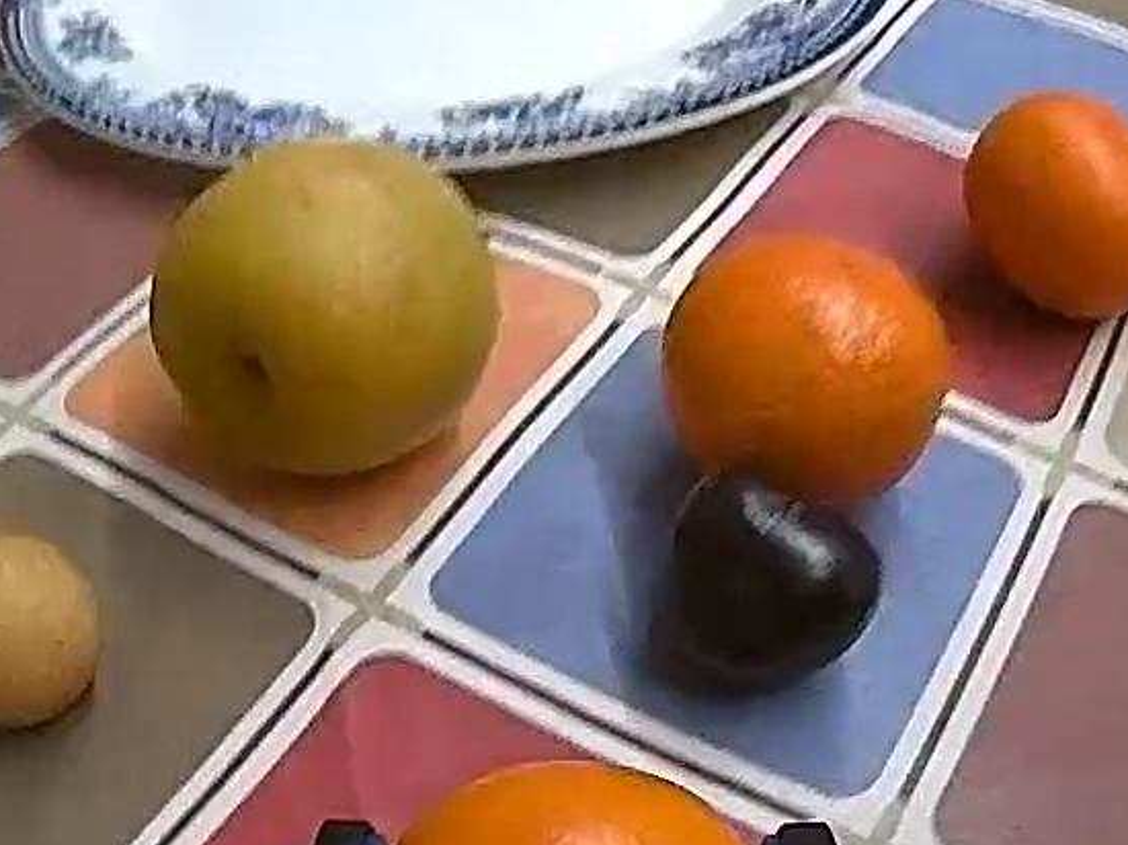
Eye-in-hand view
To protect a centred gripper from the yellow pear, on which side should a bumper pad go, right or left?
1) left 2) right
1
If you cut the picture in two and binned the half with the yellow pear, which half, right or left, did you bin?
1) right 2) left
2
